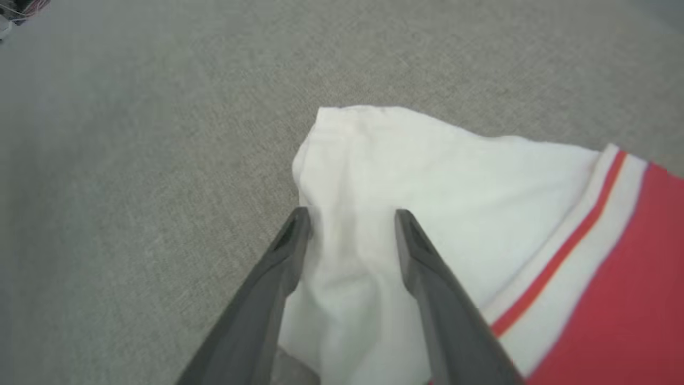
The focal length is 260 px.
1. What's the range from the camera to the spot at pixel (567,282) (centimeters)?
9.1cm, roughly.
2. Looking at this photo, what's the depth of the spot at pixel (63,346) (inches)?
Estimated at 4.7in.
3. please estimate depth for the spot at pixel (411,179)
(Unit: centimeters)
The spot at pixel (411,179) sits about 11.2cm away.
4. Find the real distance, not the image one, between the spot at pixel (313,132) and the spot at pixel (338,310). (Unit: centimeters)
About 7.9cm apart.
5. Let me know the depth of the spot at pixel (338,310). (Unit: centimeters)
It's roughly 10.0cm from the lens.
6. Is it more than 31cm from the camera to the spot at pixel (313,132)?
No
